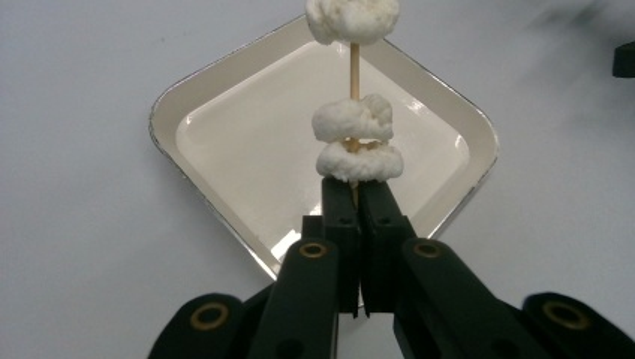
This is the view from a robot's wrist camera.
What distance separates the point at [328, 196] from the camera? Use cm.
The point at [328, 196] sits about 8.9cm away.
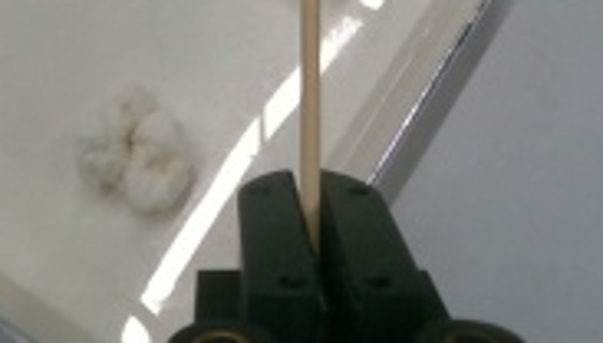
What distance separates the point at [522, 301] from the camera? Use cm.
The point at [522, 301] sits about 15.2cm away.
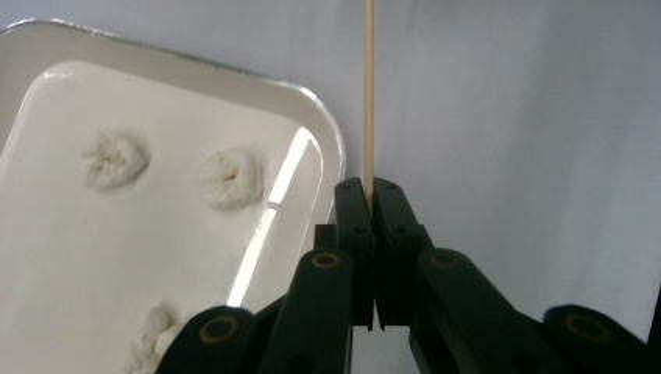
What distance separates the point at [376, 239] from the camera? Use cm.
The point at [376, 239] sits about 8.4cm away.
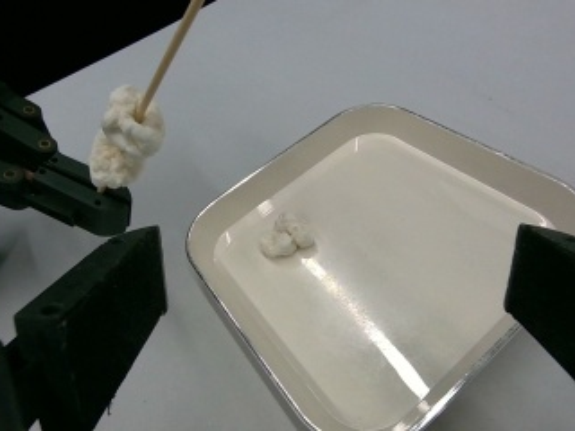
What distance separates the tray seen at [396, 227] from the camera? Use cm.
The tray seen at [396, 227] sits about 19.7cm away.
